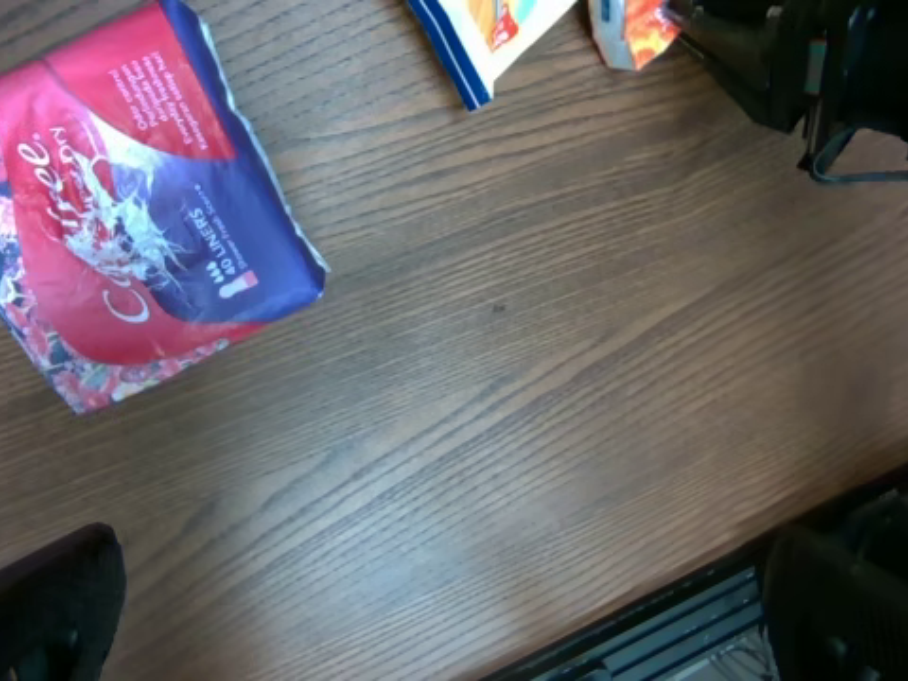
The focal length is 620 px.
fingertip move to the packet at <87, 178> (L/R, U/D, F/B)	Left 13.0 cm, up 2.6 cm, forward 16.3 cm
